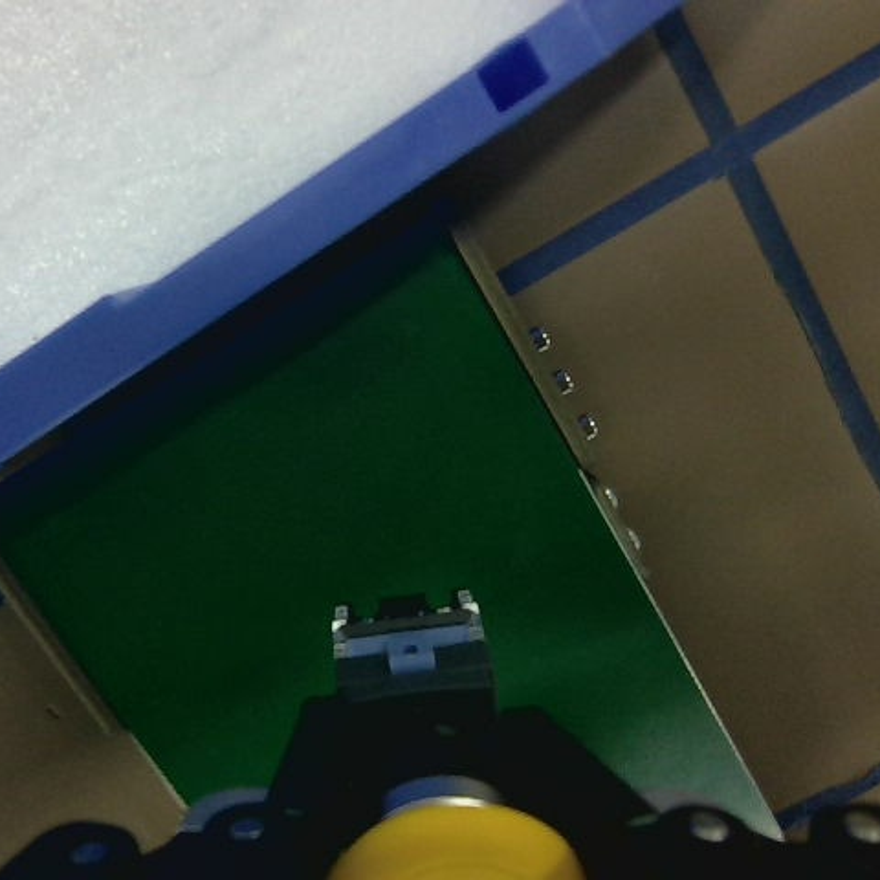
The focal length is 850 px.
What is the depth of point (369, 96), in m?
0.248
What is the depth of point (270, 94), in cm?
24.7
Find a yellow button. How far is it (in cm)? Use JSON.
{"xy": [428, 842], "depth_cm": 11.2}
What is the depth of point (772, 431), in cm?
27.2
